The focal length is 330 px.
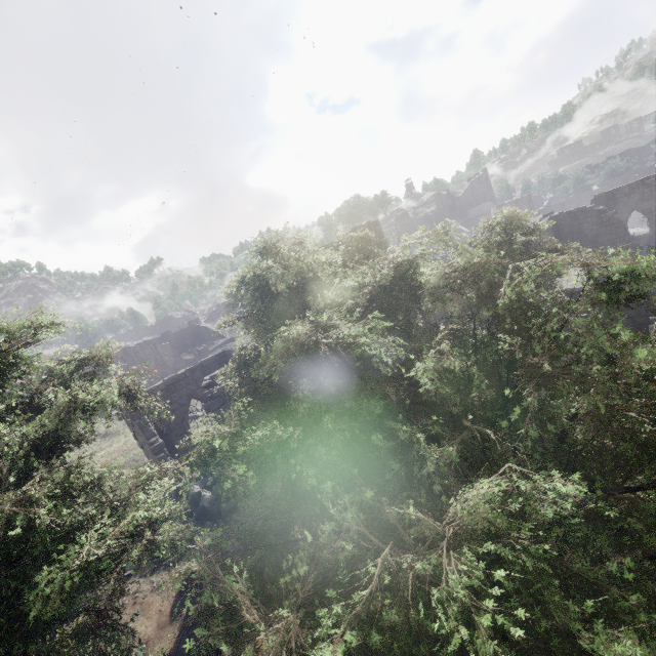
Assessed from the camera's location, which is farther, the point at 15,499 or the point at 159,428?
the point at 159,428

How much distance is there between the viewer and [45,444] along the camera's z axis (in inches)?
263

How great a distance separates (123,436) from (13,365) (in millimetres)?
22730

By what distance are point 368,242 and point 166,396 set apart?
41.4 feet

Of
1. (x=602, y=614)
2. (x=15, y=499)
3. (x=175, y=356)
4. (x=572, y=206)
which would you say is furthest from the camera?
(x=572, y=206)

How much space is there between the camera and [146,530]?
4906 mm

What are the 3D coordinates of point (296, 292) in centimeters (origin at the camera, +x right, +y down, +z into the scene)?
(-69, -79, 729)

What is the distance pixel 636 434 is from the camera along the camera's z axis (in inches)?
134

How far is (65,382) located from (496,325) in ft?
31.9

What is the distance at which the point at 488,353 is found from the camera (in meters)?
4.27

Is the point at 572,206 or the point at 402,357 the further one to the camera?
the point at 572,206

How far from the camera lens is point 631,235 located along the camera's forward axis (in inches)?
1139

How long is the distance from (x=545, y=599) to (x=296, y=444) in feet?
8.02

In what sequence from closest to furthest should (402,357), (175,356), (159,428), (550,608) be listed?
1. (550,608)
2. (402,357)
3. (159,428)
4. (175,356)

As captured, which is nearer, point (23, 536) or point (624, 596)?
point (624, 596)

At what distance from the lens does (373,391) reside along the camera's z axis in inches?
171

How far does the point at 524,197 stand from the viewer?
203 feet

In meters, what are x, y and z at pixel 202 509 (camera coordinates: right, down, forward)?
(-4.63, 6.71, 12.09)

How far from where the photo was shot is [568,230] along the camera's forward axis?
1249 inches

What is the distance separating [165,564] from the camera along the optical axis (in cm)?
1072

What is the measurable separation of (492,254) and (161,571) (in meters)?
13.2

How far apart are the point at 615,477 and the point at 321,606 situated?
3558 mm

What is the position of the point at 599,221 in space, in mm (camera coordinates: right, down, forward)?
(24823, -9713, 30031)
